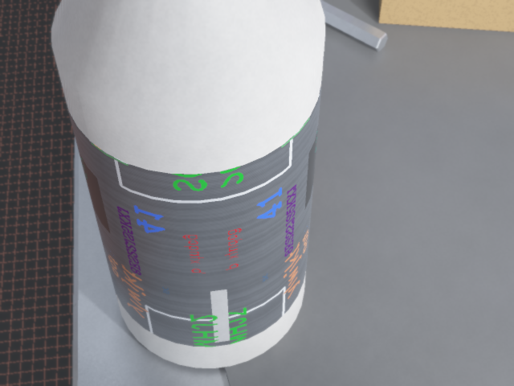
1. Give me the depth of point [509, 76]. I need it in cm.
approximately 35.4 cm
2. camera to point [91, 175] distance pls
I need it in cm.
approximately 21.8 cm
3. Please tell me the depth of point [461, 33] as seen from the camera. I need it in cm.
approximately 36.9 cm
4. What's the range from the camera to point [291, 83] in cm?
approximately 18.9 cm
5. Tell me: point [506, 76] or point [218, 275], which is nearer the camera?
point [218, 275]
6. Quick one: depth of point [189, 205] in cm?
approximately 20.6 cm
